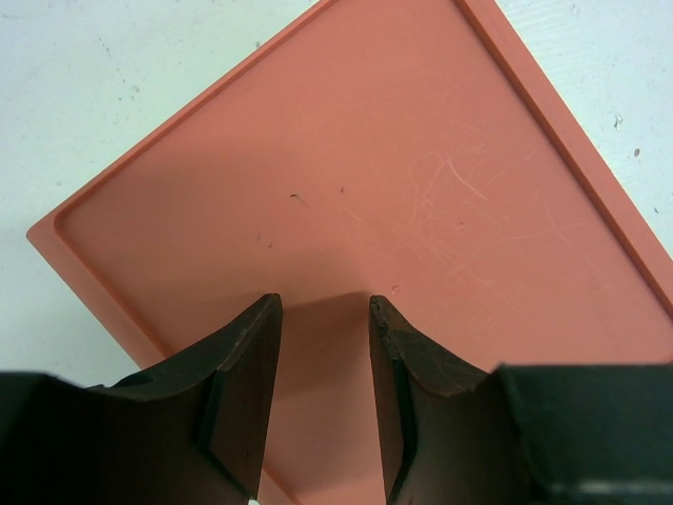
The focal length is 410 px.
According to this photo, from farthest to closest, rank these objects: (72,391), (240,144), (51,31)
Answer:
(51,31)
(240,144)
(72,391)

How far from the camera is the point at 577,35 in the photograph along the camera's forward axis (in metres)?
0.290

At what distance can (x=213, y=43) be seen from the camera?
279mm

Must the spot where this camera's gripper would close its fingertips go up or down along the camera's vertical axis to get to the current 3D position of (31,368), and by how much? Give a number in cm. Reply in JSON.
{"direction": "down", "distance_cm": 6.3}

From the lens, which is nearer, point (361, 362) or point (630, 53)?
point (361, 362)

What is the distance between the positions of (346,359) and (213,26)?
0.807 feet

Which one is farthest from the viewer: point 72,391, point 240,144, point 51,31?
point 51,31

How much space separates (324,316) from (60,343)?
9.25 inches

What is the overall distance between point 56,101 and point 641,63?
0.408m

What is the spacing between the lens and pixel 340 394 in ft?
0.505

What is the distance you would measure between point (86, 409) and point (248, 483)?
2.63 inches

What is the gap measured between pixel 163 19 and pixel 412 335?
283 mm

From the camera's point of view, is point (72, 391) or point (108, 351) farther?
point (108, 351)

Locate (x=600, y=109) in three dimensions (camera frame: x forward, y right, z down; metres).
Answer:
(0.297, 0.191, -0.106)

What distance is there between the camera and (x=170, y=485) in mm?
62

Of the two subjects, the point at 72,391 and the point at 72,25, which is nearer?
the point at 72,391

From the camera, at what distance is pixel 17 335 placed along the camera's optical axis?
284mm

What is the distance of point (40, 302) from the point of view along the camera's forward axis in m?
0.283

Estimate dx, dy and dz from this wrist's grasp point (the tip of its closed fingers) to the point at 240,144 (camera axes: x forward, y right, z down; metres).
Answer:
(-0.002, -0.029, -0.056)

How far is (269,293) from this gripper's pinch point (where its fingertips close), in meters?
0.020

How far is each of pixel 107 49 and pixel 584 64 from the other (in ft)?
1.085

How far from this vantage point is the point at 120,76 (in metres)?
0.276

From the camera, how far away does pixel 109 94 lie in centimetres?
27.7

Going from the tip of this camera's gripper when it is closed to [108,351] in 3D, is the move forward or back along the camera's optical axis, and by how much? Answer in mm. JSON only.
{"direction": "forward", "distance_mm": 140}

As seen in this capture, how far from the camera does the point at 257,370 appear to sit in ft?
0.349

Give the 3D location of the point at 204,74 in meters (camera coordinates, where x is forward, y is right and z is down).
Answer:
(0.280, -0.091, -0.124)

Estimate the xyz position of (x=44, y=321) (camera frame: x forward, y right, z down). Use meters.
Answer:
(0.284, -0.204, 0.046)
